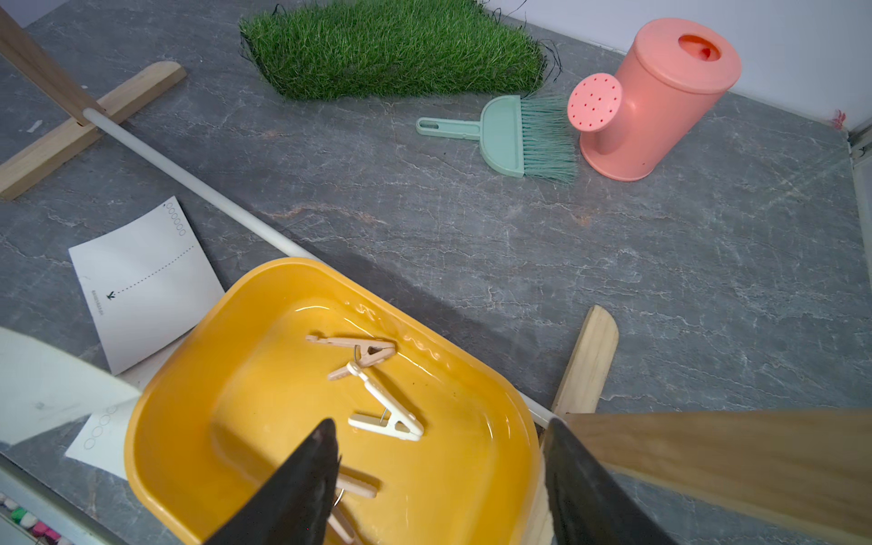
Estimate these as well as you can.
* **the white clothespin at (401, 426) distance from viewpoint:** 24.7cm
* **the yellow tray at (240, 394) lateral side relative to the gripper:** left
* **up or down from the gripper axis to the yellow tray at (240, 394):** down
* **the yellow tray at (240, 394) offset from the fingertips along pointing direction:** 11.9cm
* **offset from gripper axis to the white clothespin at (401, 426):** left: 3.2cm / down: 13.1cm
